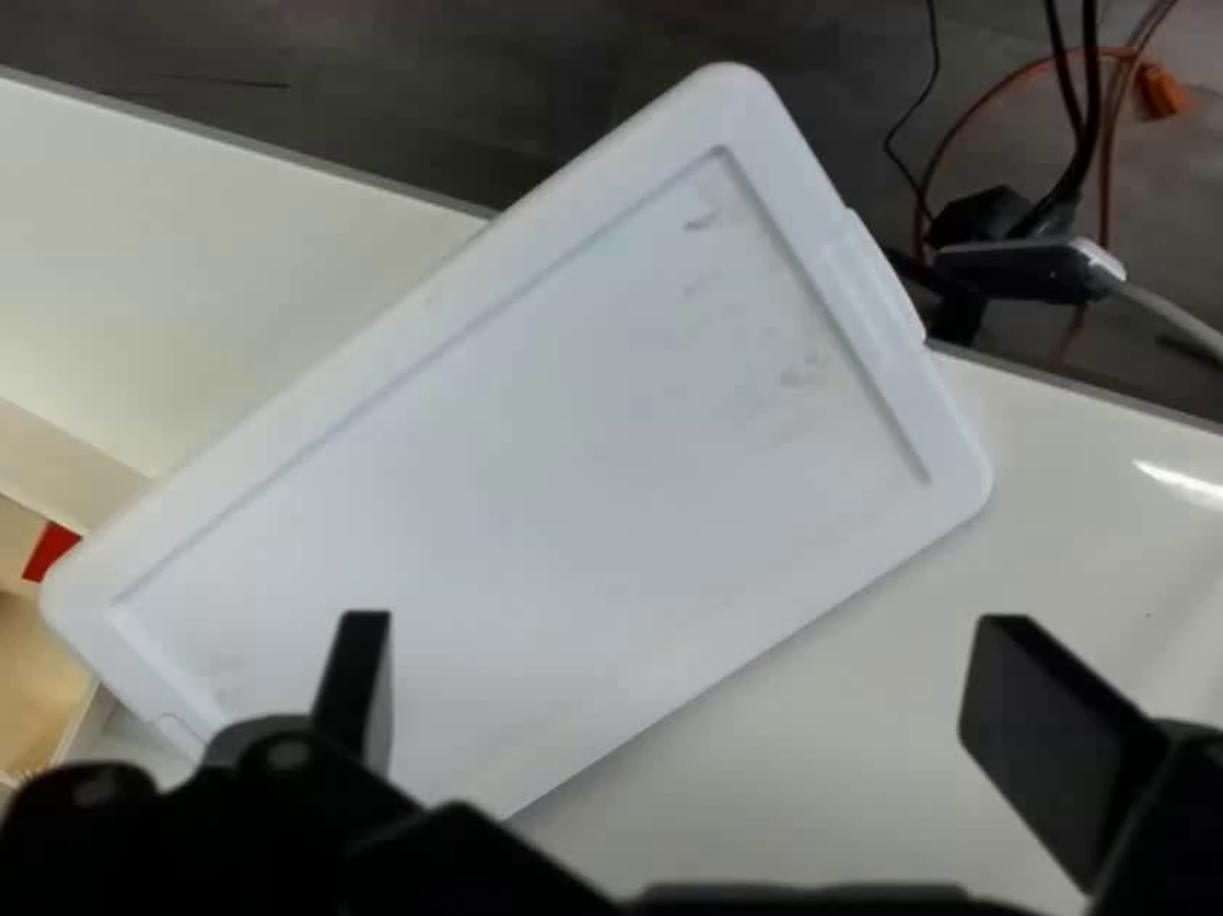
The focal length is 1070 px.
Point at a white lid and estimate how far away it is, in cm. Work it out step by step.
Pixel: (524, 467)
Edge pixels: (176, 745), (885, 260)
Span in the image = √((885 − 176)² + (745 − 260)²) = 859 px
Actual span ≈ 33.0 cm
Distance from the camera = focal length × actual span / span in the image = 1070 × 33.0 / 859 = 41.1 cm
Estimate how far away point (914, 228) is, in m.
1.195
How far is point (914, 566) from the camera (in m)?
0.445
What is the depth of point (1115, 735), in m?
0.125
